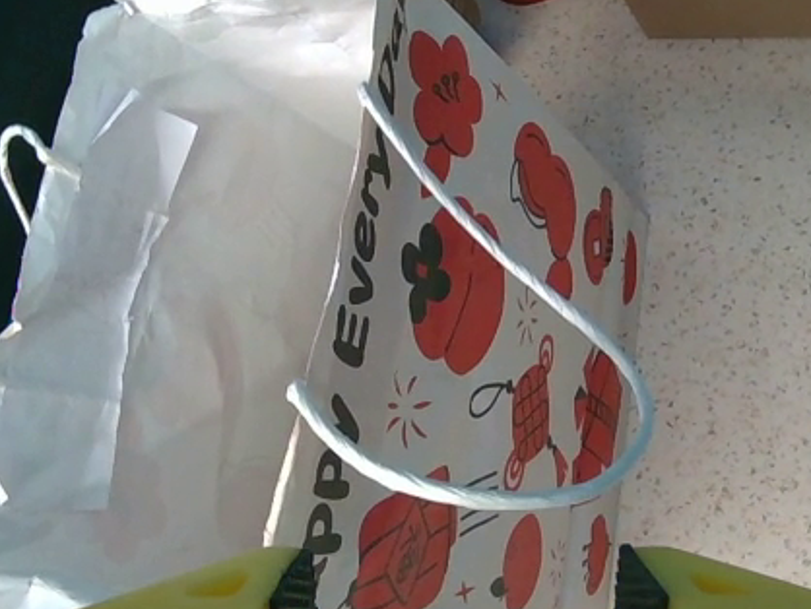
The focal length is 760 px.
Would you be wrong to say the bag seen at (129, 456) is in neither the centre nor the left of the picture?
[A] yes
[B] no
[A]
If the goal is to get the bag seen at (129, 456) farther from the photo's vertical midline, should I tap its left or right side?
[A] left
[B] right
[B]
